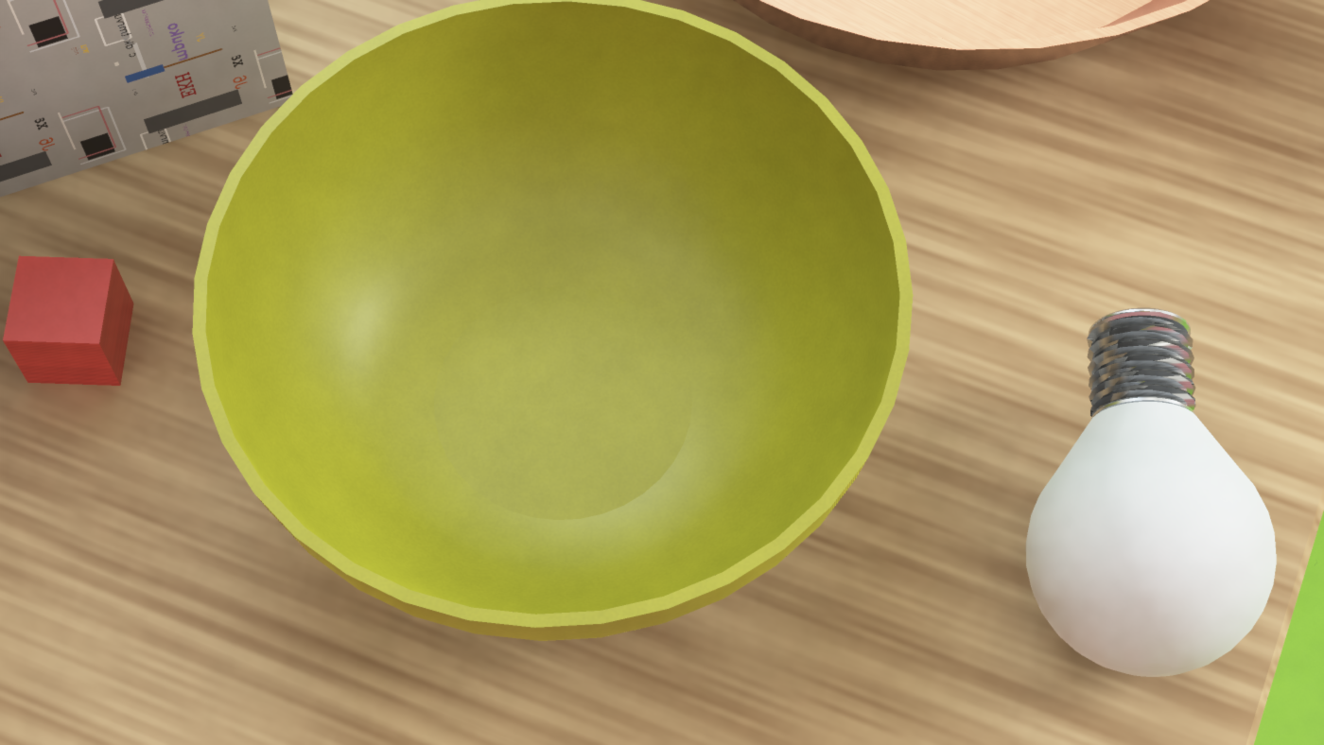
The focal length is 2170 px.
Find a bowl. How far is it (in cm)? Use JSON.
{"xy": [552, 315], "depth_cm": 57.0}
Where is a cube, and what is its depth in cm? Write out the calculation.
Position in the image: (69, 320)
Edges: (66, 383), (70, 257)
Apparent size = sqrt((70 - 66)^2 + (383 - 257)^2) = 126 px
Real size: about 3.3 cm
Depth = focal length * real size / apparent size = 2170 * 3.3 / 126 = 56.8 cm
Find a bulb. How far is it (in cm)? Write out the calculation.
Position in the image: (1148, 515)
Edges: (1026, 544), (1231, 458)
Apparent size = sqrt((1231 - 1026)^2 + (544 - 458)^2) = 222 px
Real size: about 5.1 cm
Depth = focal length * real size / apparent size = 2170 * 5.1 / 222 = 49.9 cm
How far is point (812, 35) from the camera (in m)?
0.591
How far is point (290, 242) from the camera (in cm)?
54.2
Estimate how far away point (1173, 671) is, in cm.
50.3
